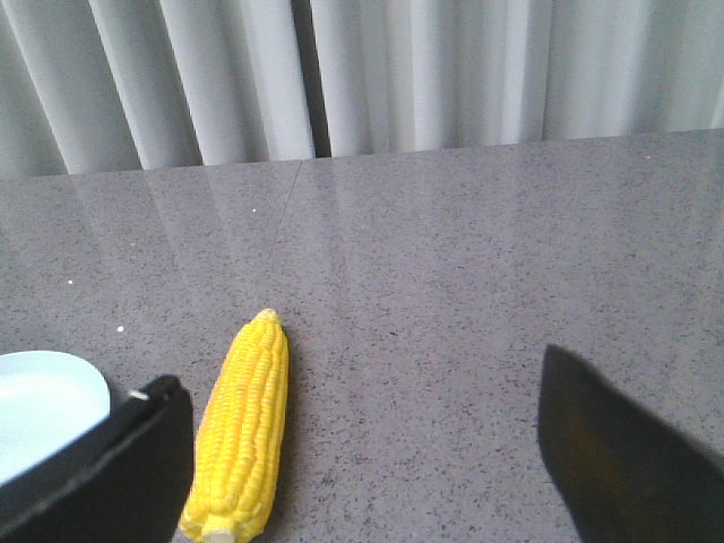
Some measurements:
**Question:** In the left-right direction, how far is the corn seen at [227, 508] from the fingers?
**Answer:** left: 6.9 centimetres

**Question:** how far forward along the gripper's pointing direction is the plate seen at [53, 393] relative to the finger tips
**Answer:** 25.3 centimetres

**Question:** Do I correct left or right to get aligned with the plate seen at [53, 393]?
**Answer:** left

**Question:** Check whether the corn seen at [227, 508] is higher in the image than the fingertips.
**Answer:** no

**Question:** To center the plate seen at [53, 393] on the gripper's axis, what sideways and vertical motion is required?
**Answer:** left: 22.9 centimetres and down: 16.7 centimetres

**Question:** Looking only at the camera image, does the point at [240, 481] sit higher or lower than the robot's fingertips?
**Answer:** lower

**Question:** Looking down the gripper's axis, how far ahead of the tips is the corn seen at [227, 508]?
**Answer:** 12.0 centimetres

